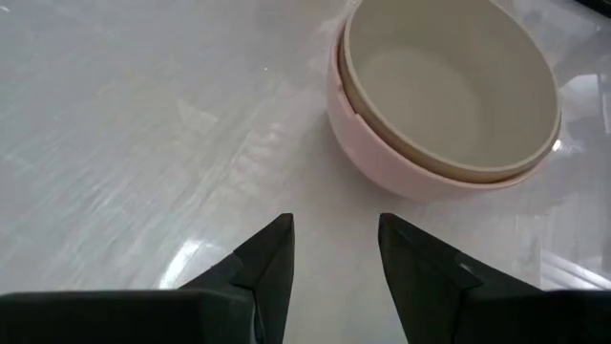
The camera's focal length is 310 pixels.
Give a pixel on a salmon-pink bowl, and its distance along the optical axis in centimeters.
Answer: [383, 163], 21.9 centimetres
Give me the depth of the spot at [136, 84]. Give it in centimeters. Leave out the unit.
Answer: 28.0
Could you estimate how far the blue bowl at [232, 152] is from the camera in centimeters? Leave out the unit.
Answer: not visible
